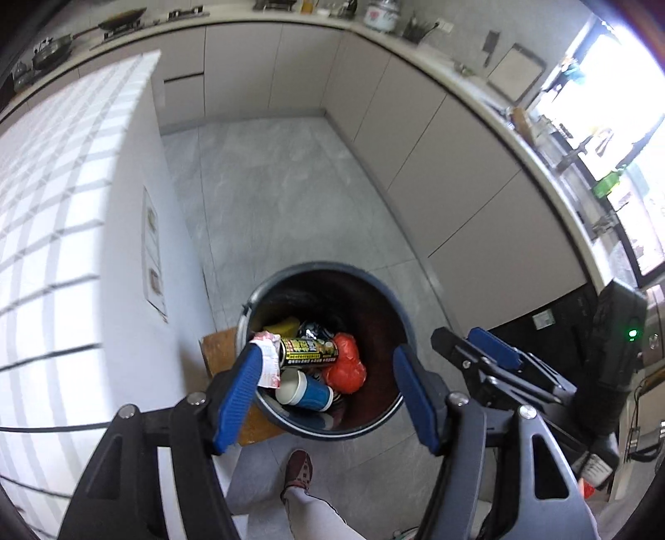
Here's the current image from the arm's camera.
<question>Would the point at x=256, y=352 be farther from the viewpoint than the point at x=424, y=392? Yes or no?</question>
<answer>Yes</answer>
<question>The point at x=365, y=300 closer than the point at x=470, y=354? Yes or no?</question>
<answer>No</answer>
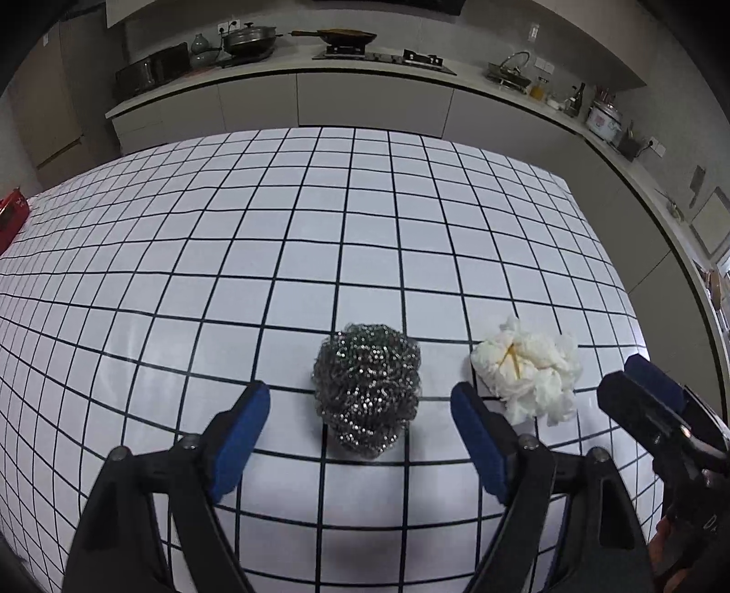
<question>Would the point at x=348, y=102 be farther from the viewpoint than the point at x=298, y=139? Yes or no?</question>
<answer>Yes</answer>
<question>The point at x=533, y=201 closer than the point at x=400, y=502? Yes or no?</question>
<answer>No</answer>
